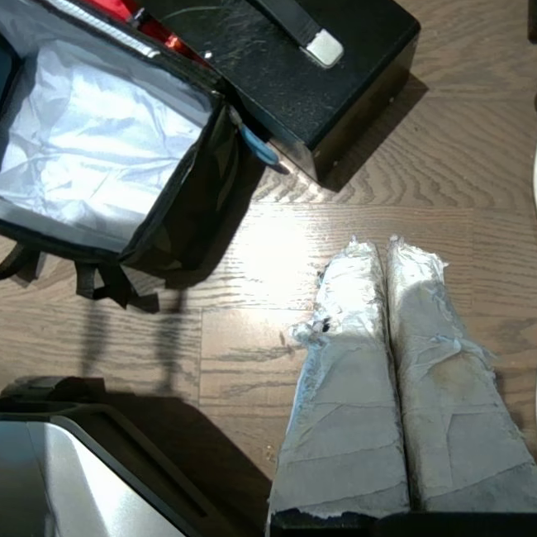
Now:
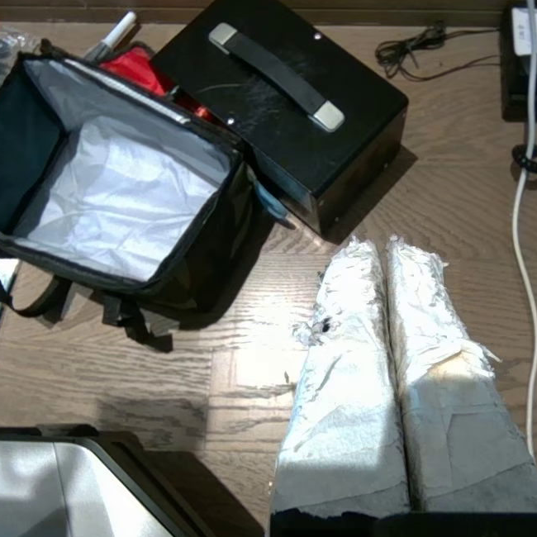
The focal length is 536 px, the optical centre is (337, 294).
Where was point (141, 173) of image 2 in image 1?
[112, 109]
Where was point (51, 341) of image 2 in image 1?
[28, 301]
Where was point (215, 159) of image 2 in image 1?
[193, 98]
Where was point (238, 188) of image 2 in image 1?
[220, 138]
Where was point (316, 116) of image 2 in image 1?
[310, 49]
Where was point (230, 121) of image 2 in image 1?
[208, 55]
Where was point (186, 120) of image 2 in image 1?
[155, 53]
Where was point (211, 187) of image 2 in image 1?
[191, 127]
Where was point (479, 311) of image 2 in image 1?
[491, 266]
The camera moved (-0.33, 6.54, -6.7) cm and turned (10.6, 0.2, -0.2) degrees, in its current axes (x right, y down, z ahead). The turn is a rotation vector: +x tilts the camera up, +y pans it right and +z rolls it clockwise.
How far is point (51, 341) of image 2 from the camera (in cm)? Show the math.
In image 1: (28, 301)
Lens distortion: small
Without the rotation = (28, 301) rotated by (-10.6, -0.2, 0.2) degrees = (19, 401)
Disparity in y = 401 - 341 = 60 px
Pixels from centre = 401 - 294 = 107 px
Depth = (focal length * move down - pixels from centre * move ahead) / disparity = (536 * 6.54 - 107 * (-6.7)) / 60 = (3505.44 - (-716.9)) / 60 = 4222.34 / 60 = 70.4 cm
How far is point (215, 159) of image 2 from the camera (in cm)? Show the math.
In image 1: (193, 98)
Lens distortion: small
Without the rotation = (193, 98) rotated by (-10.6, -0.2, 0.2) degrees = (198, 204)
Disparity in y = 204 - 159 = 45 px
Pixels from centre = 204 - 294 = -90 px
Depth = (focal length * move down - pixels from centre * move ahead) / disparity = (536 * 6.54 - (-90) * (-6.7)) / 45 = (3505.44 - 603) / 45 = 2902.44 / 45 = 64.5 cm
